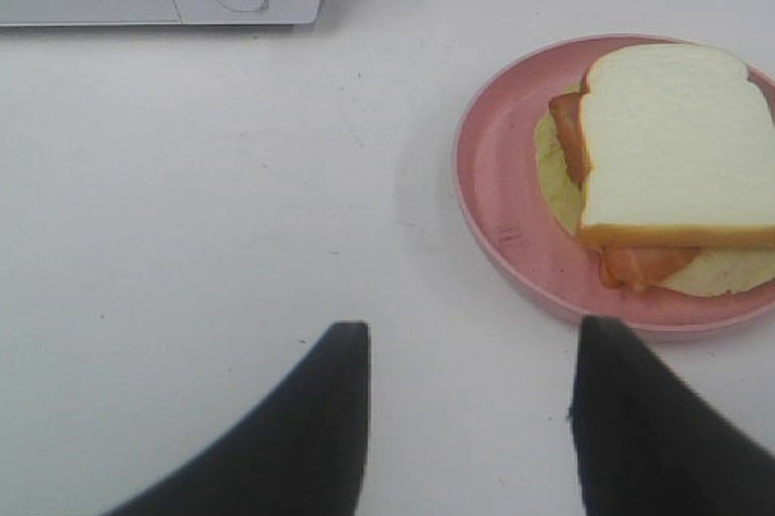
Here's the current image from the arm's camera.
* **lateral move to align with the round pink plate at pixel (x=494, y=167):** 20mm right
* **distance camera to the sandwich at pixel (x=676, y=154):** 396mm
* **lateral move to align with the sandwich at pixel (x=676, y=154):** 113mm right
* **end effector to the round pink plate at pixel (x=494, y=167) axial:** 320mm
